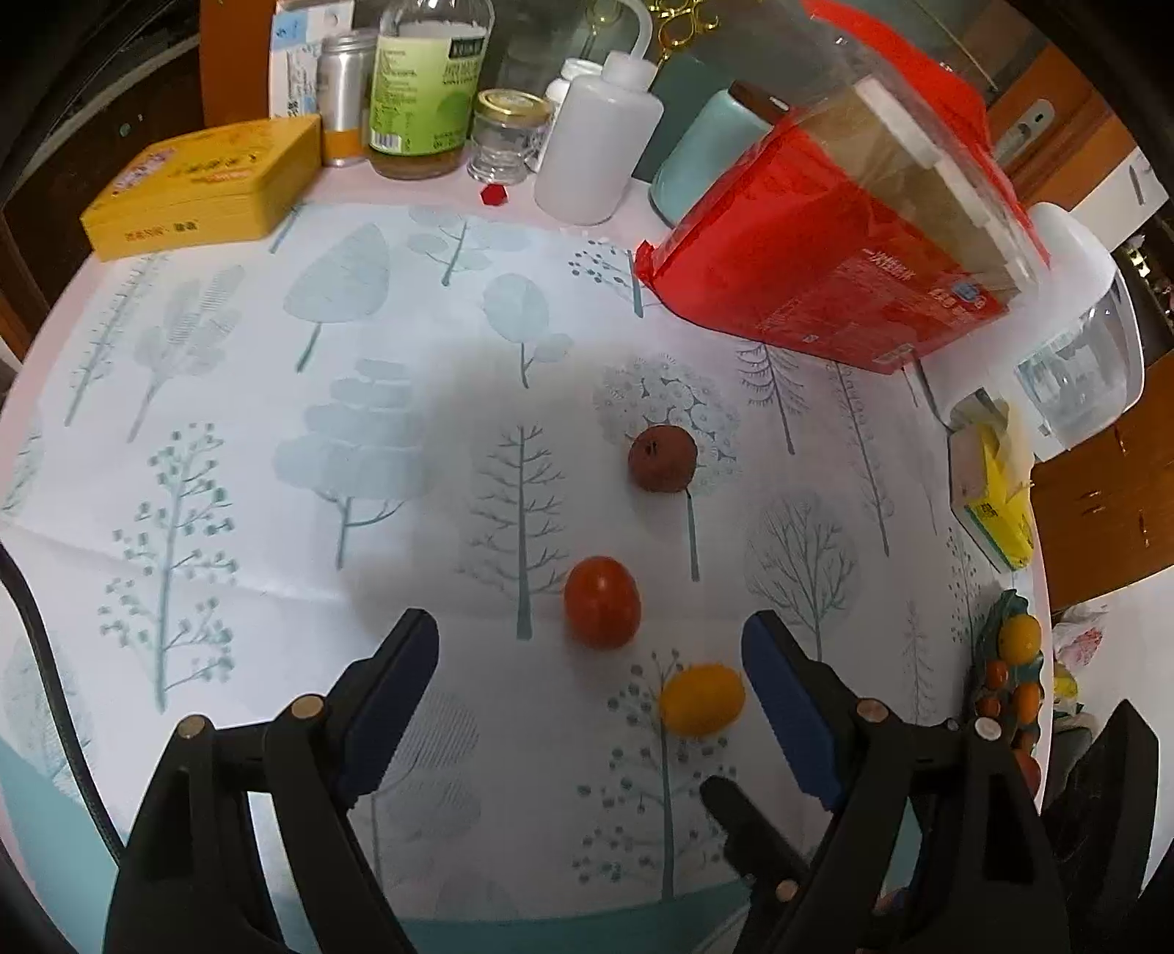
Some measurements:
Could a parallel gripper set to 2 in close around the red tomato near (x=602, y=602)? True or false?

true

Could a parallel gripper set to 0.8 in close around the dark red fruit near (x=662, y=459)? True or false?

false

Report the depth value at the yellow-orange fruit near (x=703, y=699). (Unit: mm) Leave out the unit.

162

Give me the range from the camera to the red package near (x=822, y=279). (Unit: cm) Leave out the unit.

21

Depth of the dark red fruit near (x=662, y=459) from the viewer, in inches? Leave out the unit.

8

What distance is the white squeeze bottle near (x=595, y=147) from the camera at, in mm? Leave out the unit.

219

